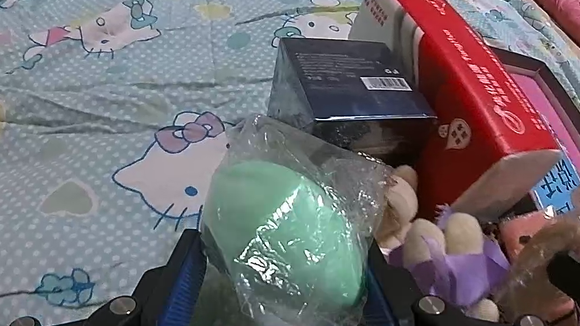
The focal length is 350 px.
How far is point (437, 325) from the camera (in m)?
0.067
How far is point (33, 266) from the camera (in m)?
0.130
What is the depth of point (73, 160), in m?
0.179
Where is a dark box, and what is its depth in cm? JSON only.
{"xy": [347, 93], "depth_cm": 17.6}
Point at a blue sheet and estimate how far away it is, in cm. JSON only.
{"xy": [38, 93], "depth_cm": 19.3}
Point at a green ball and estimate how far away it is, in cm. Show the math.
Position in the image: (280, 233)
Endpoints: (202, 212), (364, 261)
Size in the image = √((364 − 202)² + (261 − 212)²) = 169 px
Physical size ≈ 5.0 cm
Distance from the camera = focal length × physical size ÷ size in the image = 350 × 5.0 ÷ 169 = 10.4 cm
